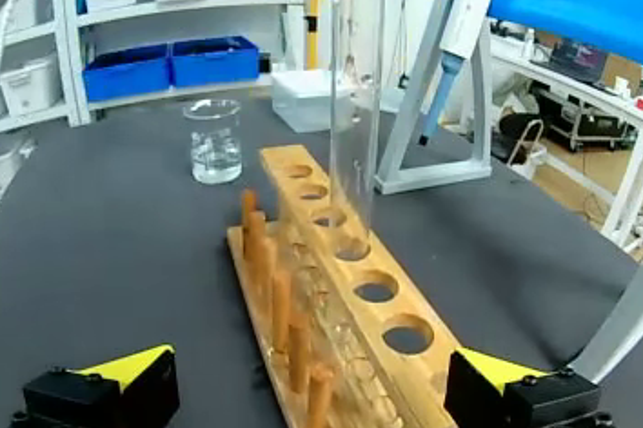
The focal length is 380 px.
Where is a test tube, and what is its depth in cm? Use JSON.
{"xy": [356, 8], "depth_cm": 12.8}
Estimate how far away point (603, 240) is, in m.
0.345
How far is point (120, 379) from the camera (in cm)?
7.4
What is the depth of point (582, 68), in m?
1.579
